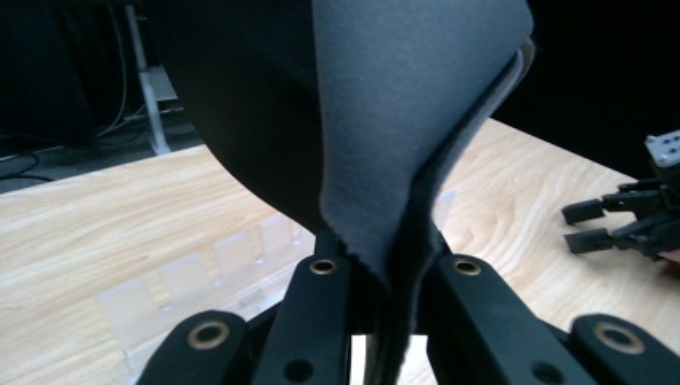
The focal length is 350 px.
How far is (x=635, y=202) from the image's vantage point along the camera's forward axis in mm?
391

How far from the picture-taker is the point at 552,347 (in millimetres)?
52

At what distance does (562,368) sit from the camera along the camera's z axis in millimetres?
48

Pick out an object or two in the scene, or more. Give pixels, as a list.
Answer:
- clear strip (209, 267)

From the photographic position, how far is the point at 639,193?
0.390m

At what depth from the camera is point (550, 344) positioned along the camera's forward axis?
53 mm

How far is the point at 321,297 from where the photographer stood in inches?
2.57

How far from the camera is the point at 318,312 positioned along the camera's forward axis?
61mm

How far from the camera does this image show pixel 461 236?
446 millimetres
